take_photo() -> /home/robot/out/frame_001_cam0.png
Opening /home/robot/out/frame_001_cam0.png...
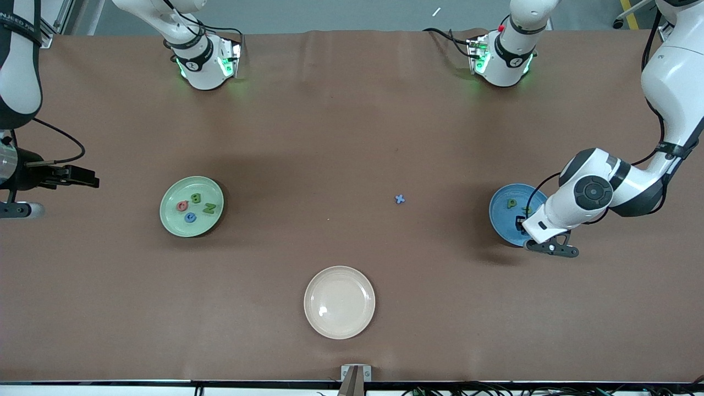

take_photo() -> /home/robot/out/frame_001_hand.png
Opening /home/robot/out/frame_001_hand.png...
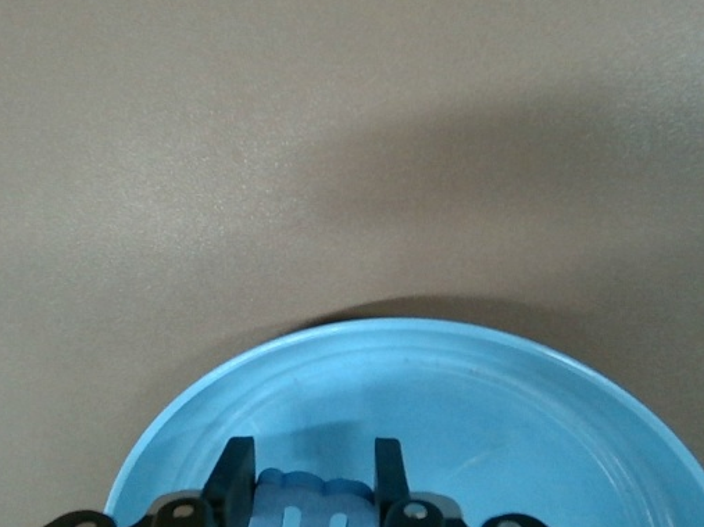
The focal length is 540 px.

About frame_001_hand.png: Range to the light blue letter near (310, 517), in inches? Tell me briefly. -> Approximately 5.8 inches.
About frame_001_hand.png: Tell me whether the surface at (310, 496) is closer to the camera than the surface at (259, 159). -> yes
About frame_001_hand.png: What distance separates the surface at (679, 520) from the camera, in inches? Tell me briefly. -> Maybe 6.2 inches.
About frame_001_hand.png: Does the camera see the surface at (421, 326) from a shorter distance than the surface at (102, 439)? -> yes
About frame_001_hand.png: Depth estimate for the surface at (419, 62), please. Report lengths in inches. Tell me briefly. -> Close to 6.4 inches.
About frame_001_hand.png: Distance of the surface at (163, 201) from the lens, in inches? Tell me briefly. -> Roughly 6.9 inches from the viewpoint.
